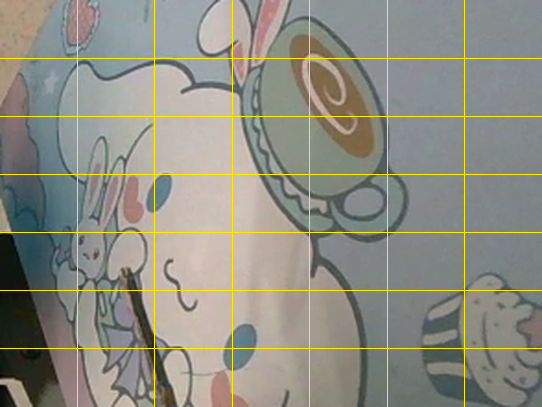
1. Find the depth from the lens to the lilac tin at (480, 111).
The depth is 3.4 inches.
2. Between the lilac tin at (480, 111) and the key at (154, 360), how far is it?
approx 2.6 inches
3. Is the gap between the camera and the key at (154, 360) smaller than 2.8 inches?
no
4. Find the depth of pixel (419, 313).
Its depth is about 3.5 inches.
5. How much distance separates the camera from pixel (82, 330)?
5.5 inches from the camera.
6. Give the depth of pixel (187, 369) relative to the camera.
Around 4.6 inches.
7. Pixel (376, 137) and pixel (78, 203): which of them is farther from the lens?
Probably pixel (78, 203).
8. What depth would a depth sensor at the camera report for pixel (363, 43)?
3.9 inches.
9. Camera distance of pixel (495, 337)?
Somewhere near 3.2 inches.
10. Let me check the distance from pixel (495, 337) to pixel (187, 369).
About 2.1 inches.
